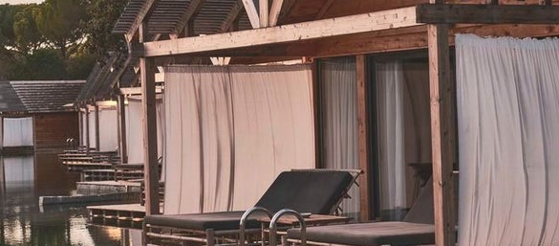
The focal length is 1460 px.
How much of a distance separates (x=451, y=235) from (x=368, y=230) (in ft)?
2.56

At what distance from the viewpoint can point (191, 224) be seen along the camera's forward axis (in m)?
12.5

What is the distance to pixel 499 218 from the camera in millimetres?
10618

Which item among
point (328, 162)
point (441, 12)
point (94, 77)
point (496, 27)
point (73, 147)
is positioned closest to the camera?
point (441, 12)

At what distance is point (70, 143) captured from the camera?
176ft

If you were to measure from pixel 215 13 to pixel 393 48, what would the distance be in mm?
2466

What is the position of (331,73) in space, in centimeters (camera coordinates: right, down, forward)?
(52, -50, 1480)

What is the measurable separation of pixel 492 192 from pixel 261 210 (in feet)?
5.66

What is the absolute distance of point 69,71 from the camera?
2705 inches

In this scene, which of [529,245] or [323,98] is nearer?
[529,245]

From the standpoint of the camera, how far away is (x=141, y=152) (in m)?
29.5

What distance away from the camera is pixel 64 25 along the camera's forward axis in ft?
214

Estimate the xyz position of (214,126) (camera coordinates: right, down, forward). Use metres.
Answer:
(-0.65, 0.04, 14.60)

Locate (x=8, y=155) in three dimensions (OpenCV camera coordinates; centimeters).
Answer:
(-1054, 126, 5648)

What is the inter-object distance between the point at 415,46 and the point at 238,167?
240 cm

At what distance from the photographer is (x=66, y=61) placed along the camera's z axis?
2732 inches

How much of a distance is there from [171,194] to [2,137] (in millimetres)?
45509

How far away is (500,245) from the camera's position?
10642mm

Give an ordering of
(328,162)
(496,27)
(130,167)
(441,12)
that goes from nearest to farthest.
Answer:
(441,12)
(496,27)
(328,162)
(130,167)

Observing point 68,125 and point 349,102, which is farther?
point 68,125

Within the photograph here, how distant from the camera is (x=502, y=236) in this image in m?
10.7

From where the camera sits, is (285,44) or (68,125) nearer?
(285,44)

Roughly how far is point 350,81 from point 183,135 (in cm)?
175
